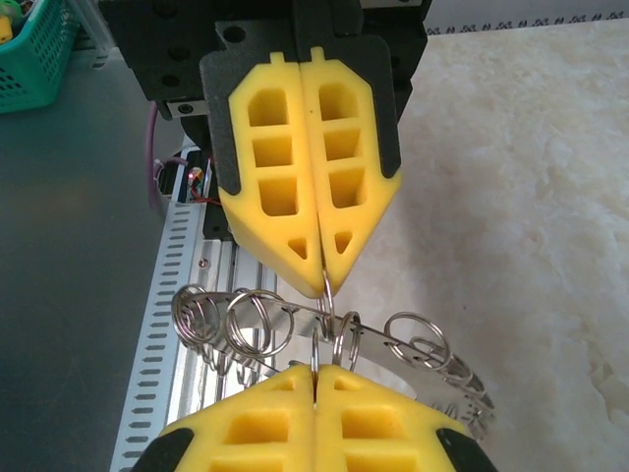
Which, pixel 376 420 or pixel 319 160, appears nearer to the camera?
pixel 376 420

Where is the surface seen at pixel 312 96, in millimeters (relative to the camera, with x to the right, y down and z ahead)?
(-1, -38, 103)

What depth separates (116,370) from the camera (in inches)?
13.68

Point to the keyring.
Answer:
[295,317]

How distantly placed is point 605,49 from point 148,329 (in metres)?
0.68

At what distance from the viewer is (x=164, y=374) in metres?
0.34

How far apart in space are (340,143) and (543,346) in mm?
315

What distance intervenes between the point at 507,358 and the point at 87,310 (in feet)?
1.29

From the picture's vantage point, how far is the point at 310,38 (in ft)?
0.34

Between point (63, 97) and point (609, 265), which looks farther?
point (63, 97)

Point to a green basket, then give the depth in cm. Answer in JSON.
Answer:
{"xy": [34, 54], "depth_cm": 50.6}

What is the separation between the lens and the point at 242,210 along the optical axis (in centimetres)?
10.1

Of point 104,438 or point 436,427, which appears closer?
point 436,427

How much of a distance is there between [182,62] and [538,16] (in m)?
0.73

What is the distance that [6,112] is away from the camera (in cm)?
55.2

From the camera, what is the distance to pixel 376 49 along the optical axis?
106 mm

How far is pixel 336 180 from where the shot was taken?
0.352 ft

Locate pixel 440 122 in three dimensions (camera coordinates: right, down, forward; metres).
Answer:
(0.158, -0.147, 0.482)

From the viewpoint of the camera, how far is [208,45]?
11.8 cm
